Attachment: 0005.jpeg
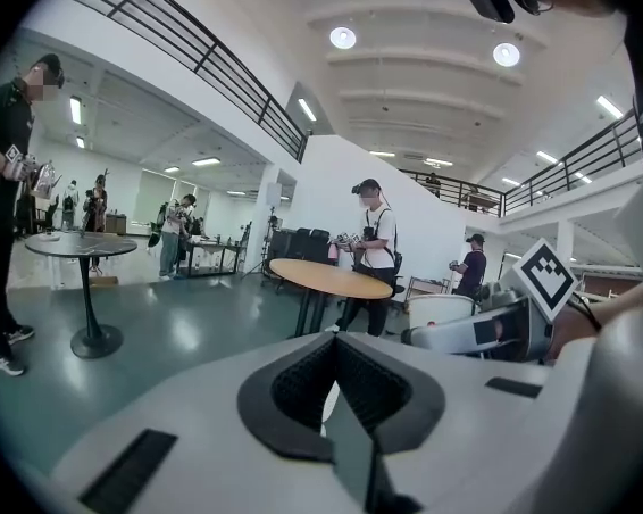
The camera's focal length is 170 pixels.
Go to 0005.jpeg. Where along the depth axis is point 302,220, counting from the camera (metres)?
3.90 m
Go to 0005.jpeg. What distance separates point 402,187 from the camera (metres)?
3.11 m
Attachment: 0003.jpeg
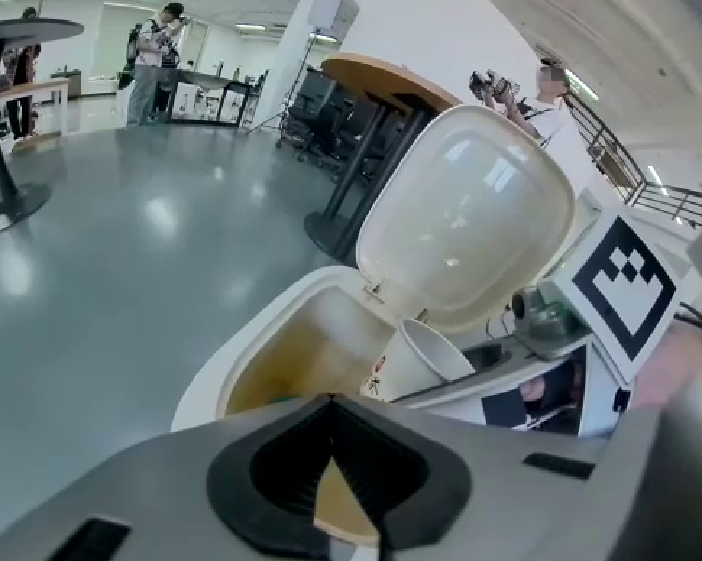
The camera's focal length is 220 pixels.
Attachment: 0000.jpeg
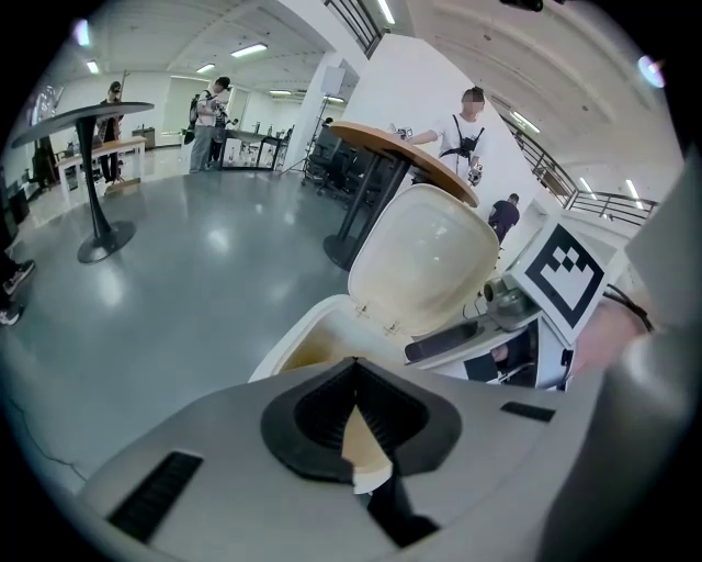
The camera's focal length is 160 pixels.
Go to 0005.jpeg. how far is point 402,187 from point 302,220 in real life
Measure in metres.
2.30 m
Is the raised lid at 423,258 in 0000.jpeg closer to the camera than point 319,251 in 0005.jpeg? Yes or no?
yes
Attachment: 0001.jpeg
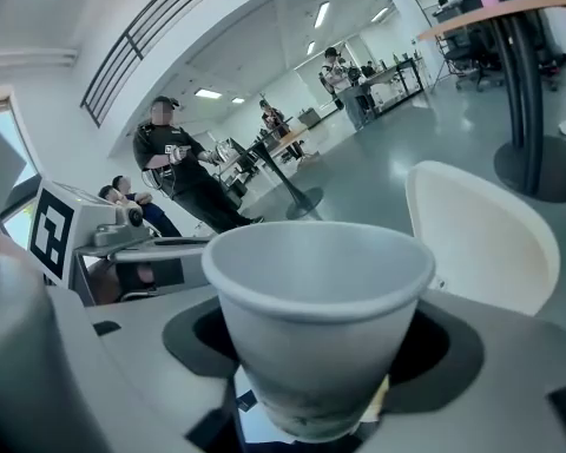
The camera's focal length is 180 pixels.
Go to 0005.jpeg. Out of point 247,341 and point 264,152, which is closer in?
point 247,341
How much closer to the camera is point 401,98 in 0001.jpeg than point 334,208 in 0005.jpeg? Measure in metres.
1.77 m
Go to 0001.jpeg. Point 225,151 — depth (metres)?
1.49 m
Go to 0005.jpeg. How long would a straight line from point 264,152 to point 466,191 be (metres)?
5.72 m
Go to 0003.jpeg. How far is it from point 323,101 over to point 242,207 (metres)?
2.12 m
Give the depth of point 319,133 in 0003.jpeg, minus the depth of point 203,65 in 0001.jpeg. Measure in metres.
-0.42 m
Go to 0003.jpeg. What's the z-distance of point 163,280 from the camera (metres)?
0.52 m
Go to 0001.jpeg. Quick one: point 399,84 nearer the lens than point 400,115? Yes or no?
no
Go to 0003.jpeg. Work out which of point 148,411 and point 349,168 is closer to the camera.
point 148,411
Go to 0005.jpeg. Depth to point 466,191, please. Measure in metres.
4.07 m
